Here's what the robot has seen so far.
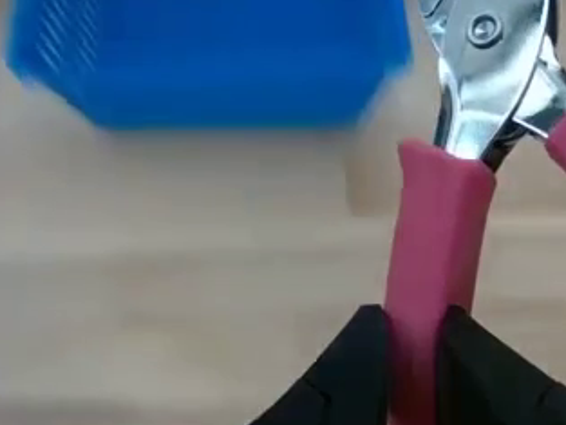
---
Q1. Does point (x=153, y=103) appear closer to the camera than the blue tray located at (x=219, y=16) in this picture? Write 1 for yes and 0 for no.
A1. 1

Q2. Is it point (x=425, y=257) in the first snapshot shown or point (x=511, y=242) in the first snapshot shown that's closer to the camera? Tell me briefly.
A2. Point (x=425, y=257) in the first snapshot shown sits closer.

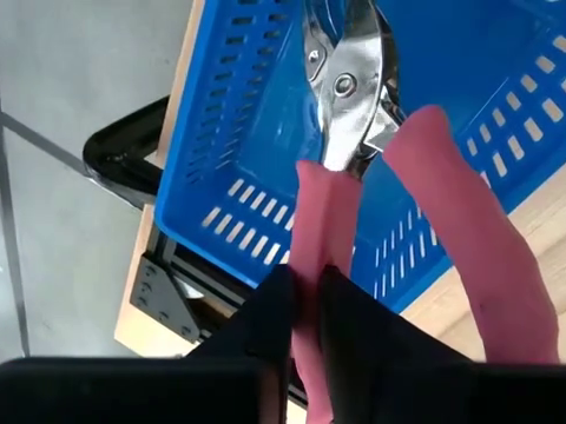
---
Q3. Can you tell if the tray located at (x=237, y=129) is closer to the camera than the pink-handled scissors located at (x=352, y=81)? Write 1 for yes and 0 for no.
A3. 0

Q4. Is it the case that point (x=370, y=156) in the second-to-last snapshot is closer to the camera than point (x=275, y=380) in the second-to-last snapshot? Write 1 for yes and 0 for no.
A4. 0

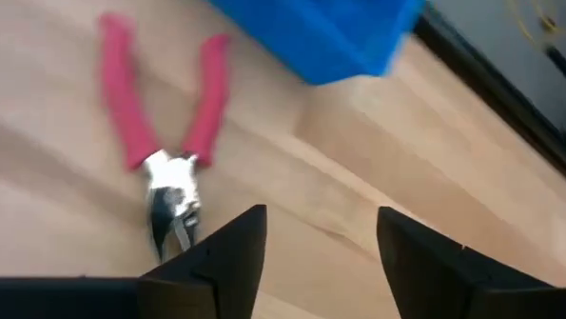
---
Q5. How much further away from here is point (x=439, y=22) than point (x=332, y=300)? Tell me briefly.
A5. The gap is 7.1 centimetres.

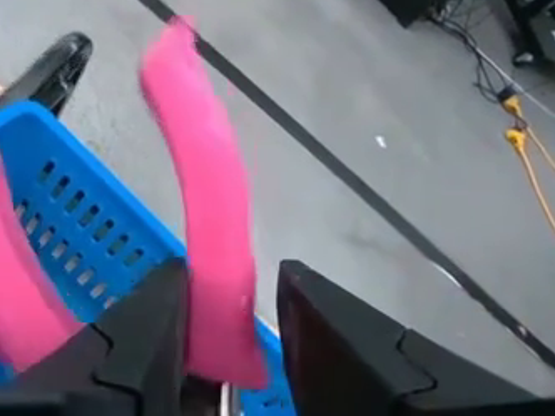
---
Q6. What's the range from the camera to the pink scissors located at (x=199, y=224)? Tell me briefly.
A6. It's 9.9 centimetres away.

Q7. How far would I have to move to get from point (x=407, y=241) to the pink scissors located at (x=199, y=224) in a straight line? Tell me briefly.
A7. They're about 176.6 centimetres apart.

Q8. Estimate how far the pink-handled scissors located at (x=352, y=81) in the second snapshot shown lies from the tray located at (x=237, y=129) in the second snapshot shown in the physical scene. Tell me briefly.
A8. Straight line: 8.8 centimetres.

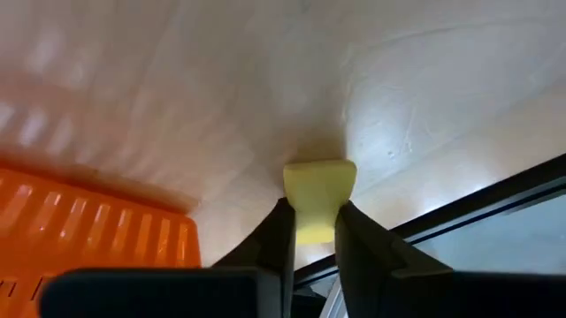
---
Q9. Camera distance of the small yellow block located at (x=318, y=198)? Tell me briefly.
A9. It's about 10.1 centimetres away.

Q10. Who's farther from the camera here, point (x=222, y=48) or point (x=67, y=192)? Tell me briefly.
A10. Point (x=67, y=192) is deeper.

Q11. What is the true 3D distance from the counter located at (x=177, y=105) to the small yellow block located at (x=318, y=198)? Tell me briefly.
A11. About 5.5 centimetres apart.

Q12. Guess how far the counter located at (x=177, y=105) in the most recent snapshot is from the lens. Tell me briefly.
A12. Close to 7.9 centimetres.

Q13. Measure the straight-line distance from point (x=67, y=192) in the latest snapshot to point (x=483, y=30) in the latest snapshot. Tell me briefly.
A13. Looks like 12.9 centimetres.

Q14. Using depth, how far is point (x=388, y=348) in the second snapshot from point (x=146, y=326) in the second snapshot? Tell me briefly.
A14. The distance is about 31.6 centimetres.

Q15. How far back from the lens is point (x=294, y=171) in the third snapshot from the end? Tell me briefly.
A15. Somewhere near 19.7 centimetres.

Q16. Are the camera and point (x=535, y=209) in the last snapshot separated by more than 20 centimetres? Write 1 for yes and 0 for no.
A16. 0

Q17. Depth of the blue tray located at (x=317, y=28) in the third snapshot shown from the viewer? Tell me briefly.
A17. Roughly 16.6 centimetres.

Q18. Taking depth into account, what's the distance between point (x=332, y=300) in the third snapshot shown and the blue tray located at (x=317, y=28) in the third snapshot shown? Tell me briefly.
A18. I get 16.3 centimetres.

